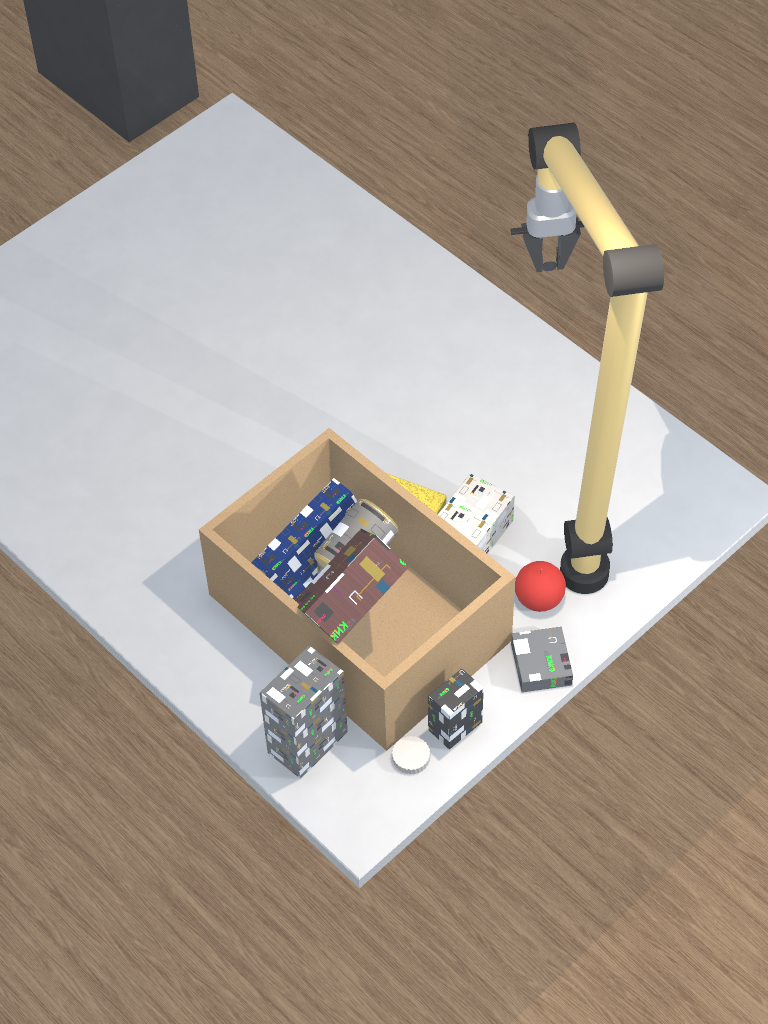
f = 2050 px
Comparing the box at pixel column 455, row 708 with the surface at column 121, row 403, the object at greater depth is the surface at column 121, row 403.
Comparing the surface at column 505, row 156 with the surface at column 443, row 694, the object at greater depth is the surface at column 505, row 156.
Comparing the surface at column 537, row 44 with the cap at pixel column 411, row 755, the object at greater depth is the surface at column 537, row 44.
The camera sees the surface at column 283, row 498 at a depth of 3.04 meters.
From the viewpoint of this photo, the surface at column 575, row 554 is 2.99 meters away.
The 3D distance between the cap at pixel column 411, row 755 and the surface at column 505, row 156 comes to 2.28 meters.
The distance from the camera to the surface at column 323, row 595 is 2.81 meters.
